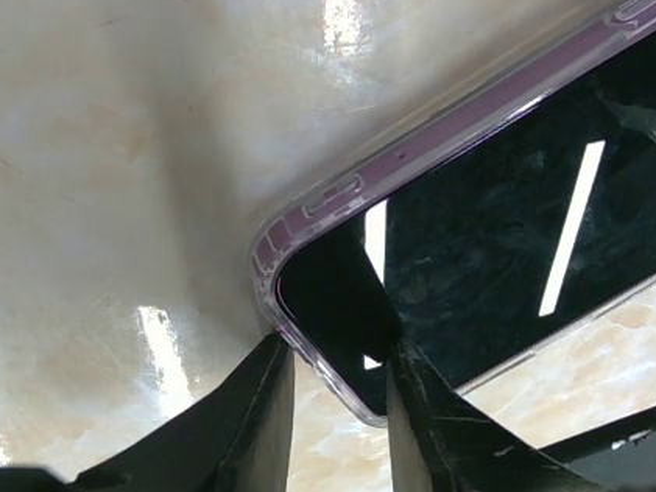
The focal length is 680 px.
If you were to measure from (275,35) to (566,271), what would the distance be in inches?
3.49

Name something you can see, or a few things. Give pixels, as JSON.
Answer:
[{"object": "clear soft plastic phone case", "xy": [476, 109]}]

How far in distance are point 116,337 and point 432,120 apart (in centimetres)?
7.5

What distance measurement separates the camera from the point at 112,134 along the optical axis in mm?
108

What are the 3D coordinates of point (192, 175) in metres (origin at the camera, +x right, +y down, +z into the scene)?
(-0.023, -0.012, 0.117)

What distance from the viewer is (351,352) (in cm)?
14.7

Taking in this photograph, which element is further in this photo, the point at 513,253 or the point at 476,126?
the point at 513,253

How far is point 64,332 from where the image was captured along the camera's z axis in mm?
129

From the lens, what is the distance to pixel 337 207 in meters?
0.125

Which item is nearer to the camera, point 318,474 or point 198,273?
point 198,273

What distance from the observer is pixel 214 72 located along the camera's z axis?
4.23 inches

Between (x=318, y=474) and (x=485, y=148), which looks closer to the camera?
(x=485, y=148)

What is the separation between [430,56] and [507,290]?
59 millimetres

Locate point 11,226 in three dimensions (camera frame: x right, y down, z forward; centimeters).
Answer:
(-5.2, -0.3, 11.1)

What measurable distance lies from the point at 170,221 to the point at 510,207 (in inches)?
2.64

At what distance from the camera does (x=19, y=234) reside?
0.113m

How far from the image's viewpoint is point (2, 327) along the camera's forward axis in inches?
4.84

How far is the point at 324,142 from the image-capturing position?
0.123 m
